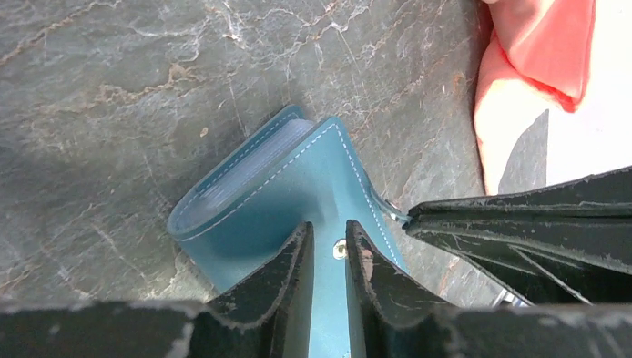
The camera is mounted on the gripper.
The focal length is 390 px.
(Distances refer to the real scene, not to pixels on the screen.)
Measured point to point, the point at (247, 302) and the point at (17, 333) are 4.6cm apart.
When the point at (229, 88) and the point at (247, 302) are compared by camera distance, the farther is the point at (229, 88).
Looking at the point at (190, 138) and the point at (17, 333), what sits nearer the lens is the point at (17, 333).
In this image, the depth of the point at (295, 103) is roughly 17.7cm.
